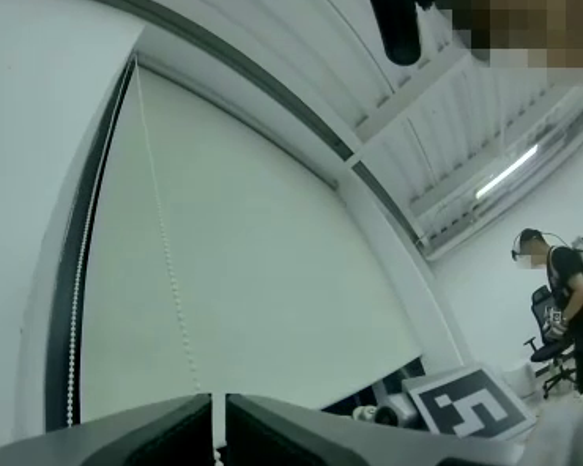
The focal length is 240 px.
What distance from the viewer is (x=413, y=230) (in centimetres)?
312.2

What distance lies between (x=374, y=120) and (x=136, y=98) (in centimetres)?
165.5

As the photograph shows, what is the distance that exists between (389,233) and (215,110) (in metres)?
1.155

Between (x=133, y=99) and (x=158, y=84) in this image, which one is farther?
(x=158, y=84)

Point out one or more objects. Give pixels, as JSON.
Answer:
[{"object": "person", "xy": [577, 299]}]

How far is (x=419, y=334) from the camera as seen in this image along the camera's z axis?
1.173 meters

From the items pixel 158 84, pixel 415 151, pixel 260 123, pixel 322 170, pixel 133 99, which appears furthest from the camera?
pixel 415 151

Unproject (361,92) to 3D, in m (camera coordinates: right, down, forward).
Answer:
(0.518, -0.975, 1.632)

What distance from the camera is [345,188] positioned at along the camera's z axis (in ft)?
5.634

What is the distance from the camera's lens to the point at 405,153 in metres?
2.234

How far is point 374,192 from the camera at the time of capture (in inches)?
89.35

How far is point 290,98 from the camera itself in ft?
4.363

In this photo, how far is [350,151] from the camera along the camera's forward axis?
1.813m

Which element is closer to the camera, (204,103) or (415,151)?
(204,103)

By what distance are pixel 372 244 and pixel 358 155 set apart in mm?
692

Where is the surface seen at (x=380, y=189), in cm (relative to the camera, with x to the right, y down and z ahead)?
(82.1, -40.5, 226.9)

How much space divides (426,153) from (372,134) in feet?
3.036

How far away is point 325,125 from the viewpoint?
158.0 cm
